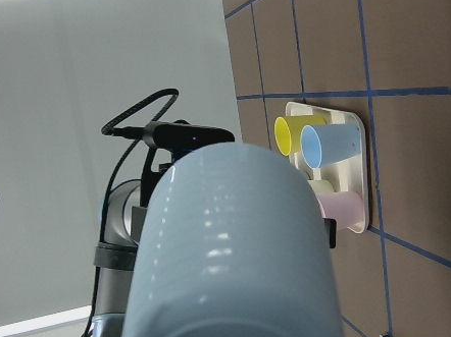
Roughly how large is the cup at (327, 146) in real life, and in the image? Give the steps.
True size ~ 10.2 cm
Edge pixels: (301, 146), (360, 146)
Size in pixels = 360 - 301 = 59 px
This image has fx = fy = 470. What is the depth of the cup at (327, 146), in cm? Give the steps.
Depth = focal length * true size / size in pixels = 470 * 10.2 / 59 = 81.3 cm
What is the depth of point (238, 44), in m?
1.35
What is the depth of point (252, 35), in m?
1.23
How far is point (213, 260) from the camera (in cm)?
11.4
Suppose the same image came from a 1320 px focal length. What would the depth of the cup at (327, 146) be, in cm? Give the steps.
Depth = focal length * true size / size in pixels = 1320 * 10.2 / 59 = 228.2 cm
